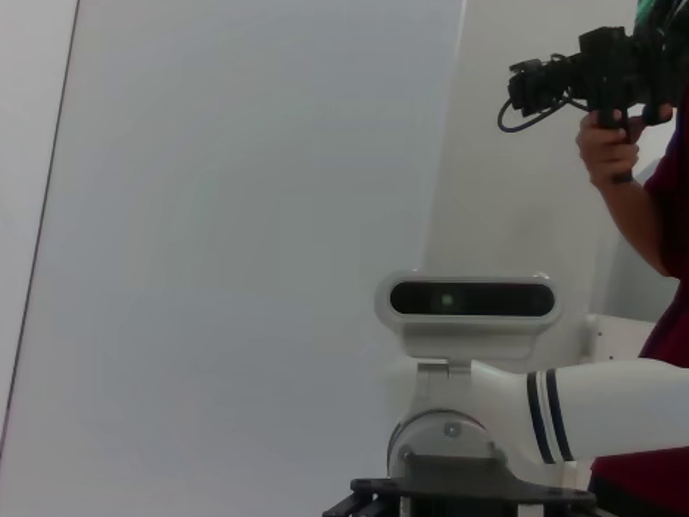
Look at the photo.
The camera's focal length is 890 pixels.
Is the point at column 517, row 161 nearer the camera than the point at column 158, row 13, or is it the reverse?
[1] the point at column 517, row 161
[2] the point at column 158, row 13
[2] the point at column 158, row 13
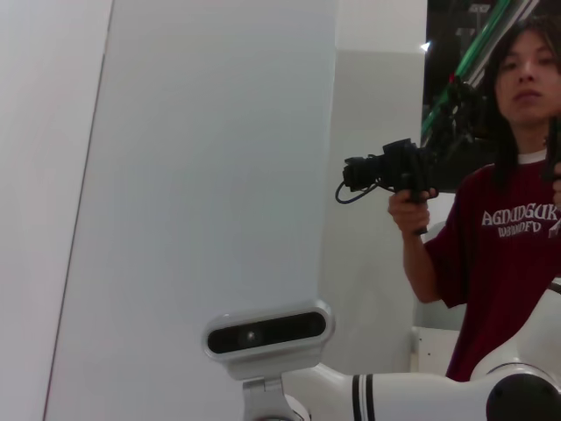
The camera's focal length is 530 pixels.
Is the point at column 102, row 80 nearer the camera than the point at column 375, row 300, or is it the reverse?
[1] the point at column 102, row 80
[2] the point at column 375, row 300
[1] the point at column 102, row 80
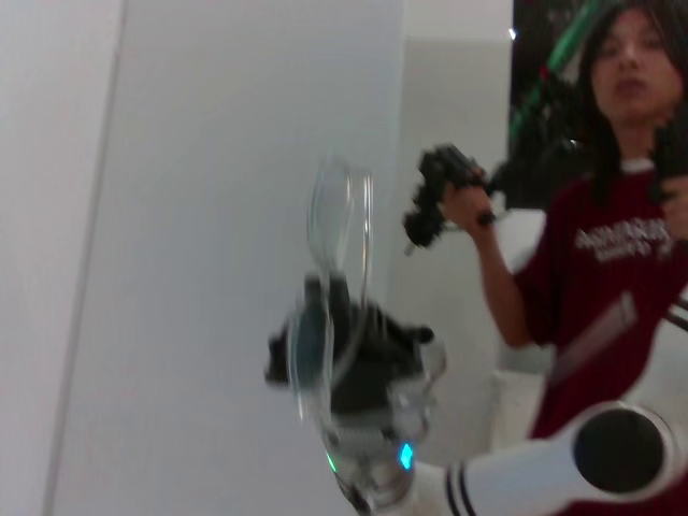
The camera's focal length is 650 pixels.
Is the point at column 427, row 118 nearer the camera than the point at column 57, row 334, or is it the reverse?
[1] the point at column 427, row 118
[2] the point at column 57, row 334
[2] the point at column 57, row 334
